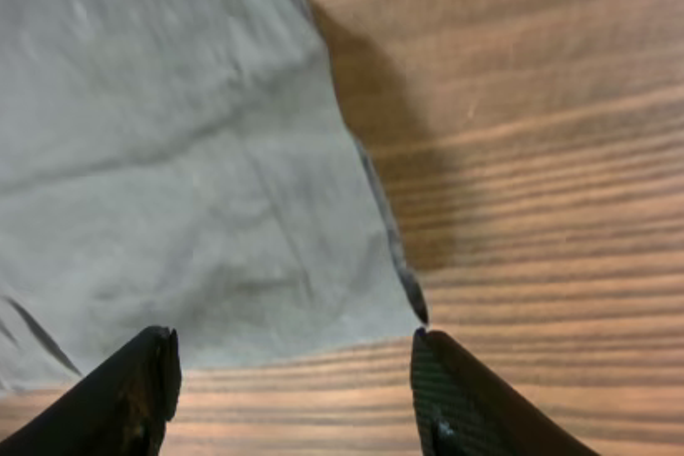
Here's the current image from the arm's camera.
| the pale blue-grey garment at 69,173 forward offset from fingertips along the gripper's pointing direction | 10 cm |
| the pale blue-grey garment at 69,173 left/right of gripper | left |
